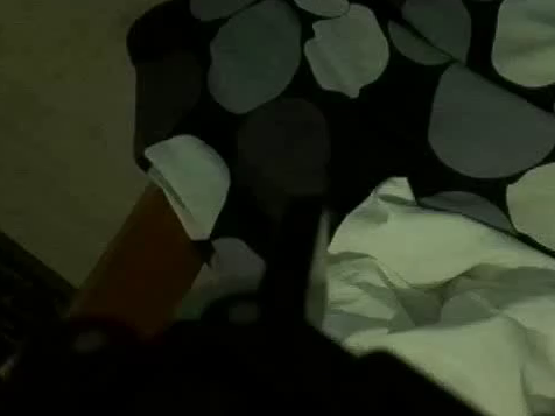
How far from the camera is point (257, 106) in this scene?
2.526ft

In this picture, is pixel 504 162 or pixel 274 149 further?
pixel 274 149

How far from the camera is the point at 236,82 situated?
0.790 m

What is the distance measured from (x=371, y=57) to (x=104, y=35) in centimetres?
103.8

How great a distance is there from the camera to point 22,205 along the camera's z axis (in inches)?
80.21

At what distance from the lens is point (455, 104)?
24.86 inches

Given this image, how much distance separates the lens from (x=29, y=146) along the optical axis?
1.898 m

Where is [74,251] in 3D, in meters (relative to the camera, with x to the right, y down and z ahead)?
(-0.467, 0.096, 2.097)

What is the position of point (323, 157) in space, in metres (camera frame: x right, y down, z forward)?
(0.039, -0.042, 0.710)

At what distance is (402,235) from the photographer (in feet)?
2.121

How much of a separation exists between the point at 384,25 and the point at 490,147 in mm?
141

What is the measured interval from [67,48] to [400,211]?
3.875ft

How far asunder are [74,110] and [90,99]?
51mm

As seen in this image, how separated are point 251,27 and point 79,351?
712mm

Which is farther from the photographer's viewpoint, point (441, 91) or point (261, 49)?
point (261, 49)

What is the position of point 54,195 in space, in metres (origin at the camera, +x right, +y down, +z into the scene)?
(-0.487, -0.033, 1.980)

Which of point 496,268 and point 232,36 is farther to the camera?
point 232,36

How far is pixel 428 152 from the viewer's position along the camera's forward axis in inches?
25.38

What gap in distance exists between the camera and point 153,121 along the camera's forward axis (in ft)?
2.751

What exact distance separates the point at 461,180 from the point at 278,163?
0.174m

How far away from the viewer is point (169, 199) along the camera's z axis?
0.814 meters
